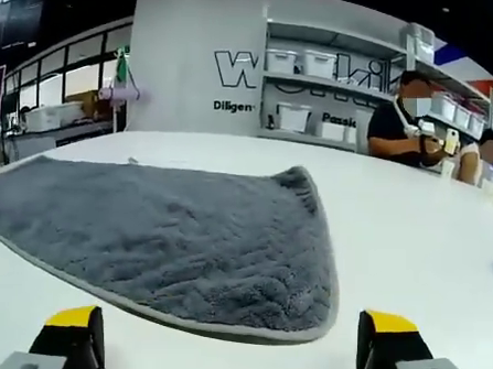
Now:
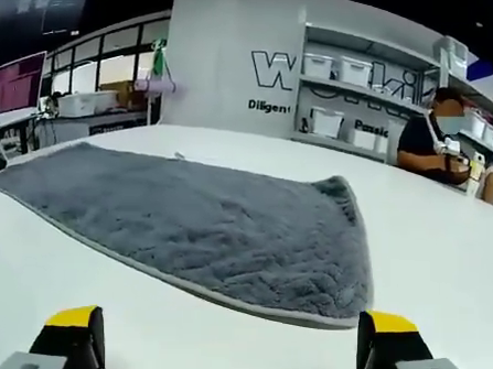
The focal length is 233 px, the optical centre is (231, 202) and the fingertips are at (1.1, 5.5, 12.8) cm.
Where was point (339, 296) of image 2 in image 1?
[291, 304]
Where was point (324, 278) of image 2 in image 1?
[272, 283]
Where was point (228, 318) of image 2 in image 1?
[162, 334]
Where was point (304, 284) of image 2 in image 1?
[247, 292]
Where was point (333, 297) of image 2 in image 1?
[283, 306]
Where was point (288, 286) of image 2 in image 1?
[226, 296]
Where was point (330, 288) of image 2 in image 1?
[279, 294]
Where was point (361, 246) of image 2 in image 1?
[321, 241]
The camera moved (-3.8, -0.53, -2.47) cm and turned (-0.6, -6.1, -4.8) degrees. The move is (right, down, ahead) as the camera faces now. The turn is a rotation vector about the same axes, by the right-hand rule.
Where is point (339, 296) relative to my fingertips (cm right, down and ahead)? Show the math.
In image 1: (291, 304)
Lens distortion: too large to triangulate
Estimated depth: about 16.5 cm
Right of the camera: about 8.8 cm
Down from the camera: about 7.7 cm
From the fingertips = (right, down, depth) - fingertips = (8.8, 7.7, 16.5) - (1.1, 5.5, 12.8) = (7.7, 2.2, 3.7) cm
Between the fingers? no
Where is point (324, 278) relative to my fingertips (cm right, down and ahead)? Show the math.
In image 1: (272, 283)
Lens distortion: too large to triangulate
Estimated depth: about 18.1 cm
Right of the camera: about 8.0 cm
Down from the camera: about 6.5 cm
From the fingertips = (right, down, depth) - fingertips = (8.0, 6.5, 18.1) - (1.1, 5.5, 12.8) = (6.9, 1.0, 5.3) cm
Between the fingers? no
